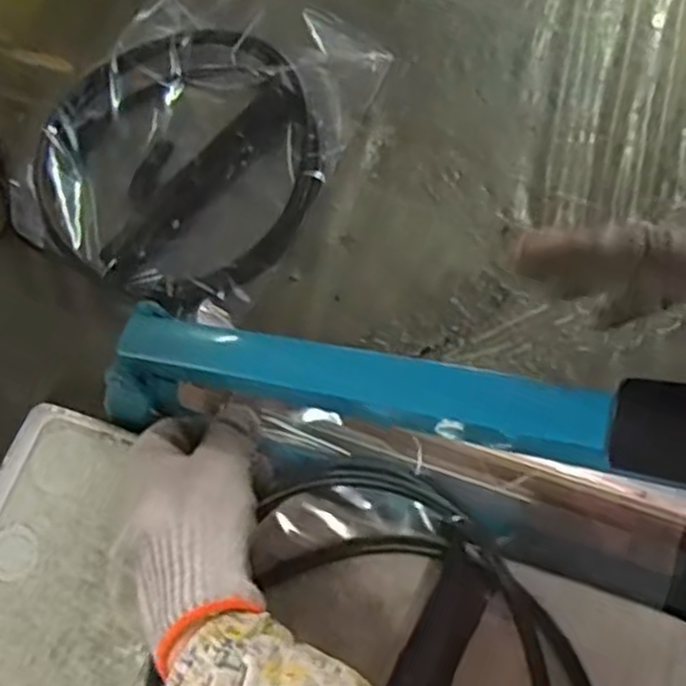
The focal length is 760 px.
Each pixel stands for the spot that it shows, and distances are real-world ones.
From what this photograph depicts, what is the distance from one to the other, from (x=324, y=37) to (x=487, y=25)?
15.4cm

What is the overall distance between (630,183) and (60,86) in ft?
1.559

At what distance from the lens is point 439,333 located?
55.1cm

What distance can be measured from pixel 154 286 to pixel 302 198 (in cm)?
13.7

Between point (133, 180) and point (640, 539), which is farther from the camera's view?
point (133, 180)

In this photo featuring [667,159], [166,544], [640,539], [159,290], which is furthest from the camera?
[667,159]

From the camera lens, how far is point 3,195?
1.908ft

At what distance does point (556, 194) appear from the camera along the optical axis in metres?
0.587

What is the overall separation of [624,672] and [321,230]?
351mm

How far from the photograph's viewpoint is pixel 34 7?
672 mm

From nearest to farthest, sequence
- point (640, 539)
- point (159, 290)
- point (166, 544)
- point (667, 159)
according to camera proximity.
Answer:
point (166, 544)
point (640, 539)
point (159, 290)
point (667, 159)

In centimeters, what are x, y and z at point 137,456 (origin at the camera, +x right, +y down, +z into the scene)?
(-10.3, 5.6, 37.4)

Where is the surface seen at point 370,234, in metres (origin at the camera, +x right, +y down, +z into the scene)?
(0.021, -0.084, 0.586)

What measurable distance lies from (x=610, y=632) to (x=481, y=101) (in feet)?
1.357

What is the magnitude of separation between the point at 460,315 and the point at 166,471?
0.270 meters

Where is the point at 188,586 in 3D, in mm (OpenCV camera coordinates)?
(-64, 100, 314)

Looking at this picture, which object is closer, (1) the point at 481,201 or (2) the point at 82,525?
(2) the point at 82,525

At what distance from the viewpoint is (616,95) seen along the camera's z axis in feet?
2.084

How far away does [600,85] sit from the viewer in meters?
0.639

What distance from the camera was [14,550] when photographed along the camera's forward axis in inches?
16.99

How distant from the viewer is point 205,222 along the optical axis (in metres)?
0.566

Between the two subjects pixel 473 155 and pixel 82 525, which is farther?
pixel 473 155

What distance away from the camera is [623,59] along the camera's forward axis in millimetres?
649
